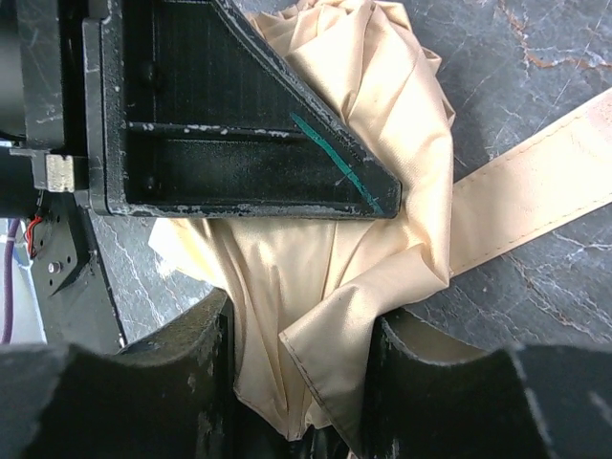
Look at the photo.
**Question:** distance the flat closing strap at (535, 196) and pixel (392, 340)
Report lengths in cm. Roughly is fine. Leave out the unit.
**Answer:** 8

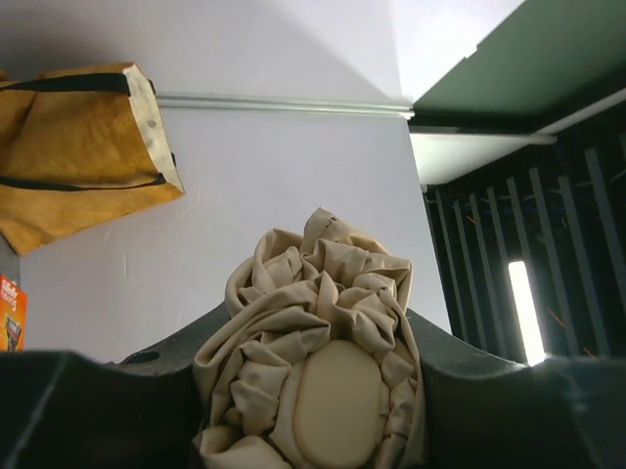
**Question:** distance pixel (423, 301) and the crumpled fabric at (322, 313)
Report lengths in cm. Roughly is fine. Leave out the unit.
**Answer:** 95

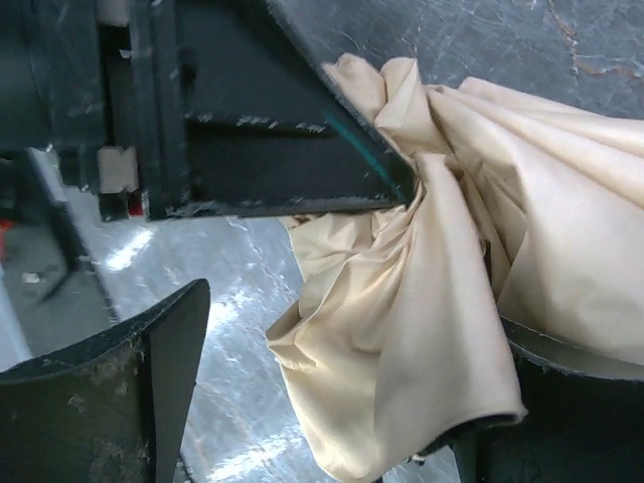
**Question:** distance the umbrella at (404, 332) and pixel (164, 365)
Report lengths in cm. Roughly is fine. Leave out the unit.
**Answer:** 6

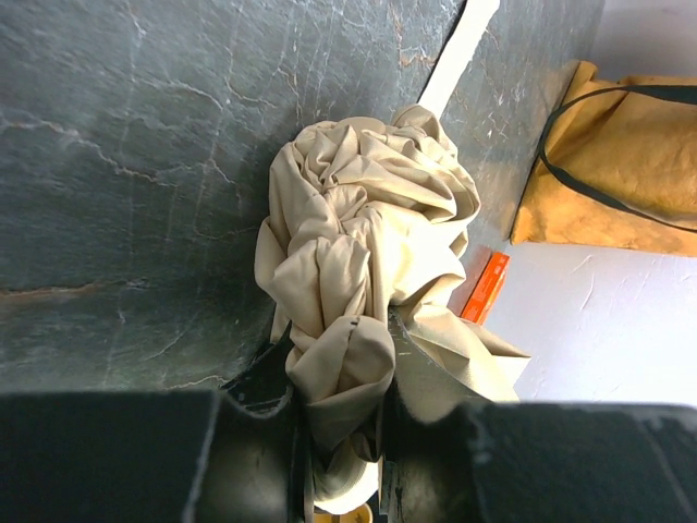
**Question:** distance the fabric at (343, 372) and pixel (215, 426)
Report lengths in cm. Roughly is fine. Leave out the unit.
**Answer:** 6

